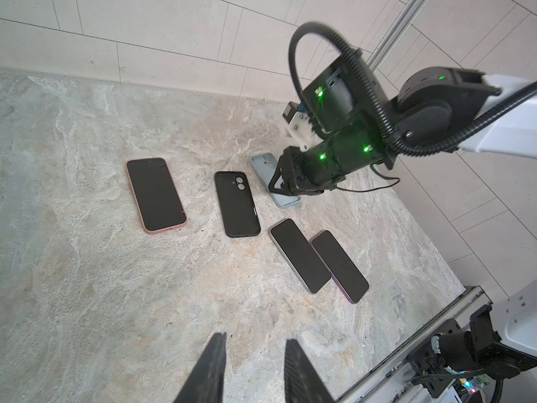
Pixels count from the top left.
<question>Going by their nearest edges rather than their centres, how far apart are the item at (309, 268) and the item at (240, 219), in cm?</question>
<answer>2.2 centimetres</answer>
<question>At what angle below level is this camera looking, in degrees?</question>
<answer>45 deg</answer>
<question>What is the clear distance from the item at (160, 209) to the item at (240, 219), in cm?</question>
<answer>7.5 centimetres</answer>
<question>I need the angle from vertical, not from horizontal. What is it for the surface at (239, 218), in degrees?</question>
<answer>90 deg</answer>
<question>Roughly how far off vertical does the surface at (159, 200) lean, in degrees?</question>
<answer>90 deg</answer>
